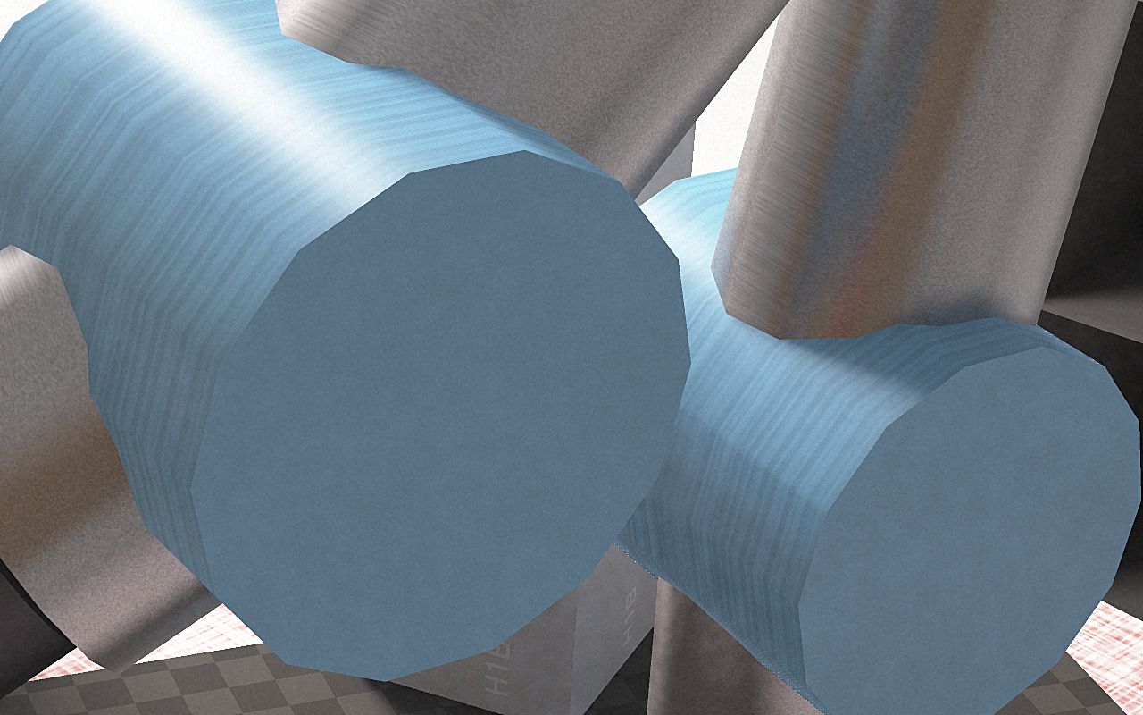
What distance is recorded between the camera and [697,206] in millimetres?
798

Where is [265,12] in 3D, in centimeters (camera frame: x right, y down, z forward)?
(-5.9, -6.6, 60.9)

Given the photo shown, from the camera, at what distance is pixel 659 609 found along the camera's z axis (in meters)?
0.81

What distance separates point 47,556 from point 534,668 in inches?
16.72

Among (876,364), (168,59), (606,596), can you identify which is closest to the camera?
(168,59)

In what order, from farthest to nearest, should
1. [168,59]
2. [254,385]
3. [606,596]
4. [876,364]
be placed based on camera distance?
1. [606,596]
2. [876,364]
3. [168,59]
4. [254,385]

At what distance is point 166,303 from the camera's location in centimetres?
55.7

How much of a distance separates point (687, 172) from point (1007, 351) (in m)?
0.26

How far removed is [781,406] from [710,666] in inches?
3.34

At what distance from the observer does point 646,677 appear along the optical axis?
103.0 cm

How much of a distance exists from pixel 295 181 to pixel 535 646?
0.45 m

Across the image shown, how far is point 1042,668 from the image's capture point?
0.79 m

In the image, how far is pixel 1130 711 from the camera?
102.9 centimetres

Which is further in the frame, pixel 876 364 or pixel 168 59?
pixel 876 364

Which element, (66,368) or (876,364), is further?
(876,364)

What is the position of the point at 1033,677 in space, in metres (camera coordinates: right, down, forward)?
(0.115, 0.080, 0.789)

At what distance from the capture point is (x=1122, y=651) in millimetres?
1062

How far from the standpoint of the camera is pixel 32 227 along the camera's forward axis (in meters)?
0.59

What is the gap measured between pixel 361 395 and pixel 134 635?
7.5 centimetres

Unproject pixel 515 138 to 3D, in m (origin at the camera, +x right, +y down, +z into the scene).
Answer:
(-0.010, -0.039, 0.567)

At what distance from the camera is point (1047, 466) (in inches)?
29.82

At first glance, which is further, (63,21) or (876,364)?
(876,364)
